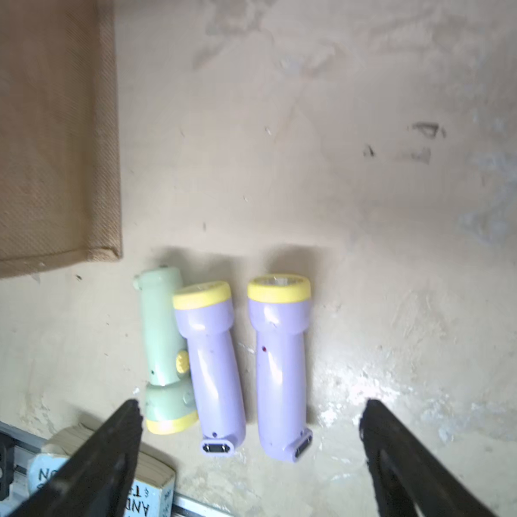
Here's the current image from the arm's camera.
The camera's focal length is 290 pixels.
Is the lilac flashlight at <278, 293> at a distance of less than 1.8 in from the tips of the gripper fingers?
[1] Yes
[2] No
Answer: [2] No
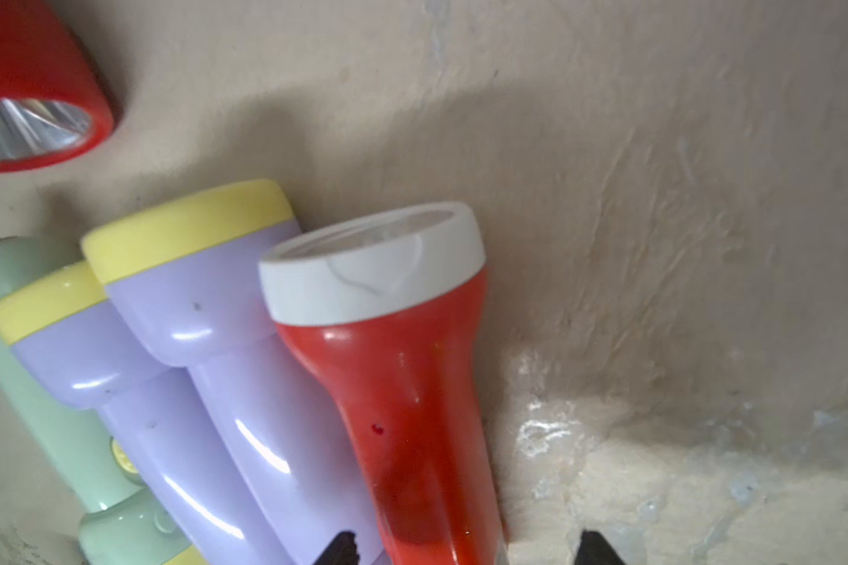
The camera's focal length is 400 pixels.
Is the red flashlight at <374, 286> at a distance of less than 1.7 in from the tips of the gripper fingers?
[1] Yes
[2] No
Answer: [2] No
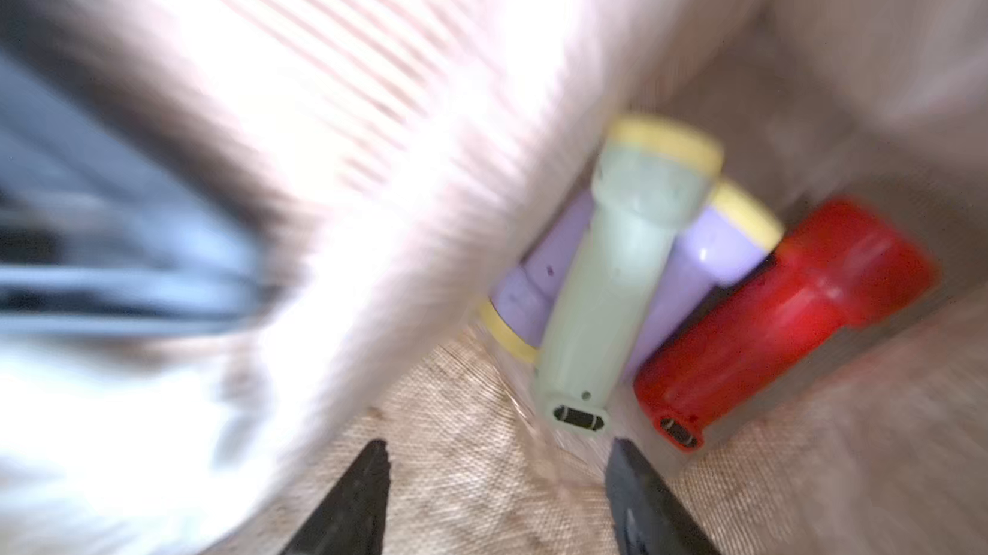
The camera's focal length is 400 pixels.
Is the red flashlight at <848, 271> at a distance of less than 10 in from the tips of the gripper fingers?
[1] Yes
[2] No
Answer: [1] Yes
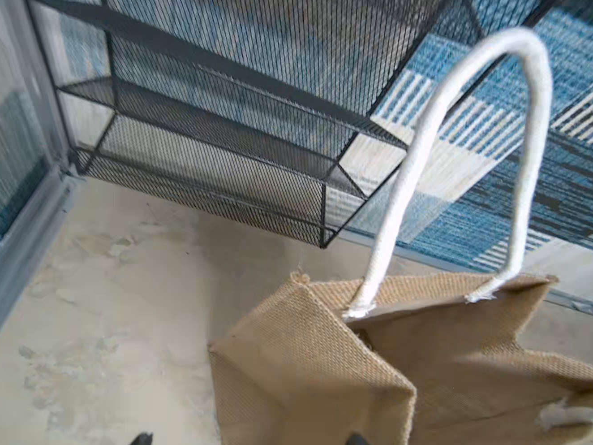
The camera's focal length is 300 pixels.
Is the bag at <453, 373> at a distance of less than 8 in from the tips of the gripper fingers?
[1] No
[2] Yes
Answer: [1] No
